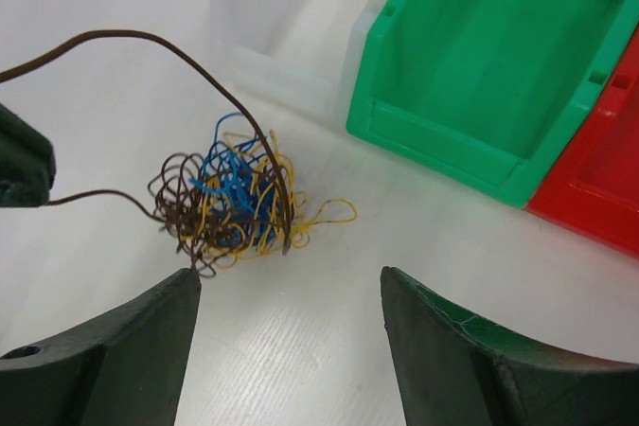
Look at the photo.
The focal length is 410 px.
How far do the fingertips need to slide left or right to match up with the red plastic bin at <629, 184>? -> Right 209 millimetres
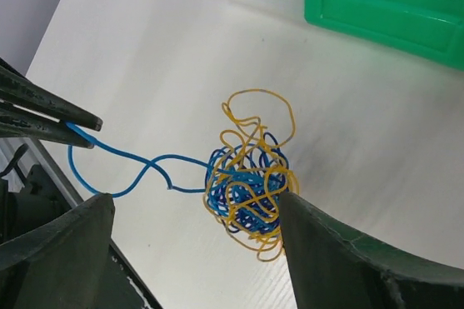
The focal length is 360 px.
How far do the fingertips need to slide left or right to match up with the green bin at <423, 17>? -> Right 137 millimetres
